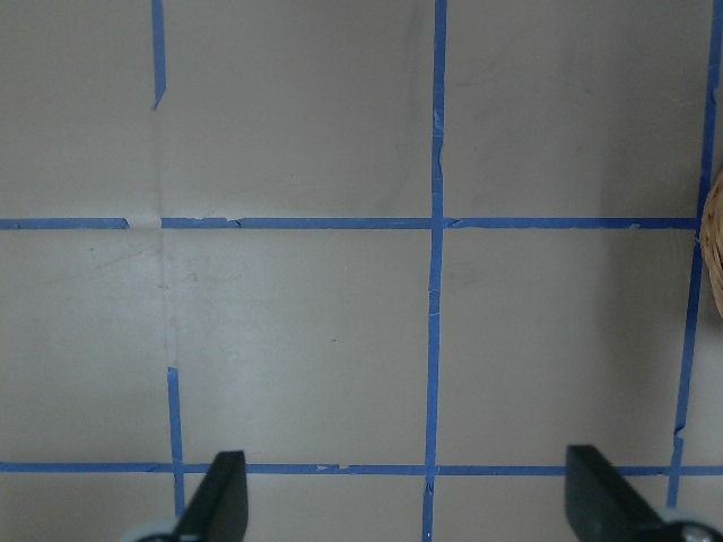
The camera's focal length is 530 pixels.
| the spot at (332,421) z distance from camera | 50.1 centimetres |
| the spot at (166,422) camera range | 50.4 centimetres |
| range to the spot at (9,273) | 48.3 centimetres |
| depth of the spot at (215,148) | 46.3 centimetres |
